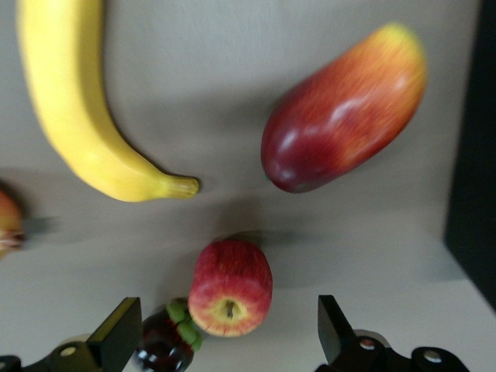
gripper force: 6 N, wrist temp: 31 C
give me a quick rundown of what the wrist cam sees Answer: A yellow banana and a red-and-yellow mango-like fruit lie on a grey surface, with a red apple and a dark fruit with green leaves near the gripper. Another fruit is cut off at the left edge, and something black is at the right edge. Two black gripper fingers show at the bottom.
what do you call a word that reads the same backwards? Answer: a palindrome
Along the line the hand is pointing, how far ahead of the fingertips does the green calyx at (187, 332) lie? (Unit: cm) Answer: 10.8
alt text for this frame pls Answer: Assorted fruit on a plain grey surface, seen from above a black gripper.
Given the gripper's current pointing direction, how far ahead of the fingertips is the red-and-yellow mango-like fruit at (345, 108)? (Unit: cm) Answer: 0.9
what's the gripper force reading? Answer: The gripper force reads 6 N.
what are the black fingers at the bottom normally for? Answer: They're for gripping and holding objects so the robot can pick them up.
